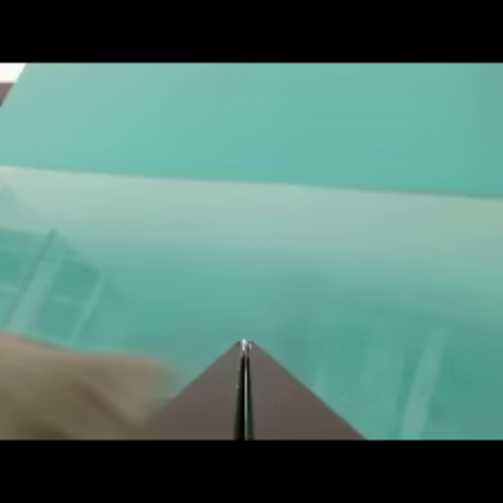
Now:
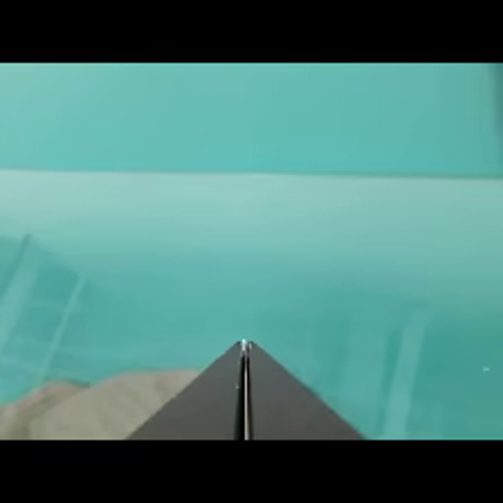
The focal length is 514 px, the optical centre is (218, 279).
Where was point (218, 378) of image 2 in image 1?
on the gripper
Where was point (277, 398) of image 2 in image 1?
on the gripper
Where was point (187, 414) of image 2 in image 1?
on the gripper
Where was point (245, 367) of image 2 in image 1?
on the gripper
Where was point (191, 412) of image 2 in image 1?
on the gripper
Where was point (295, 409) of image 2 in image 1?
on the gripper
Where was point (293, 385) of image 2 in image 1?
on the gripper
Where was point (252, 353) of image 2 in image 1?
on the gripper
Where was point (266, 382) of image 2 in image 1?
on the gripper
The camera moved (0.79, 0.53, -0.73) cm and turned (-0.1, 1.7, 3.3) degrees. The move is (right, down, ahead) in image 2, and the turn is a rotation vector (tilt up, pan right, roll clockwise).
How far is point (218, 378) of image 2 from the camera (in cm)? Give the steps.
In image 1: it moves with the camera, so can't triangulate
Depth by eye ≈ 13.5 cm
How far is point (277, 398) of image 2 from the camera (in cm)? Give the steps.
In image 1: it moves with the camera, so can't triangulate
Depth by eye ≈ 12.2 cm
